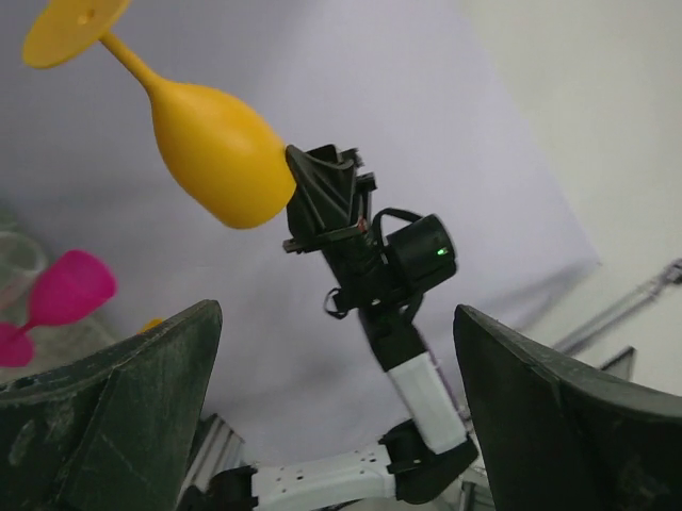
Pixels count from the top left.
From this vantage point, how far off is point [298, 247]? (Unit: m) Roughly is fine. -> I'd estimate 0.38 m.
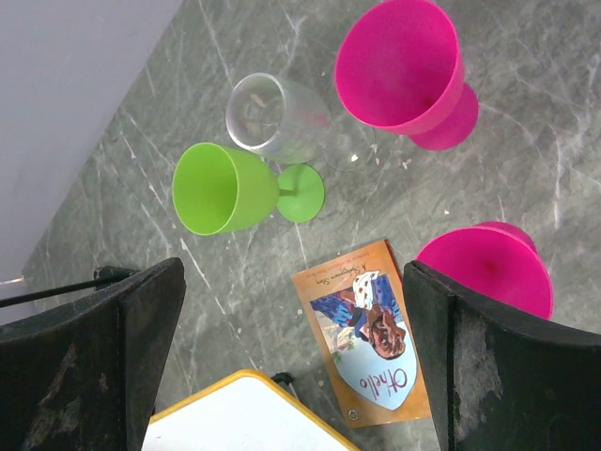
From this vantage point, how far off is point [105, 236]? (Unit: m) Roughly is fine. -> I'd estimate 0.69 m.
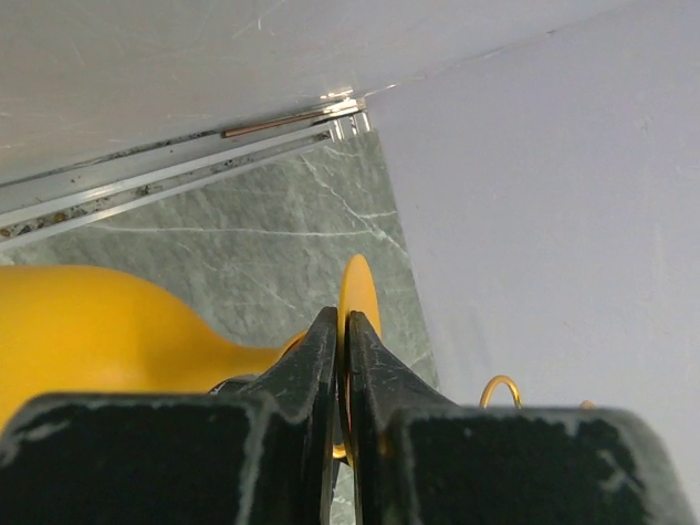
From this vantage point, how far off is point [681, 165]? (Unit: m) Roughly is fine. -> I'd estimate 0.37 m.
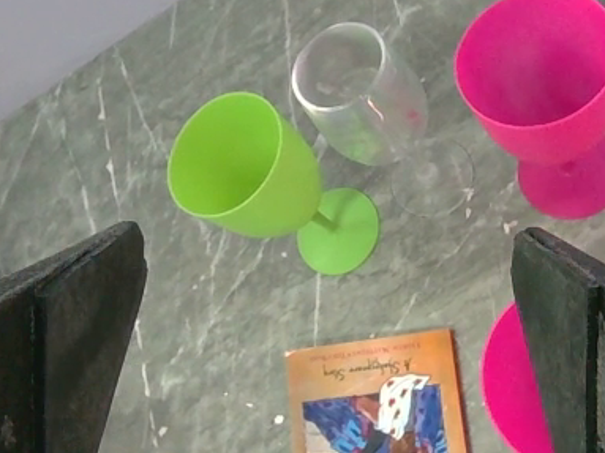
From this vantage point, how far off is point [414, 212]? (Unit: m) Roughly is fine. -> I'd estimate 0.49 m.
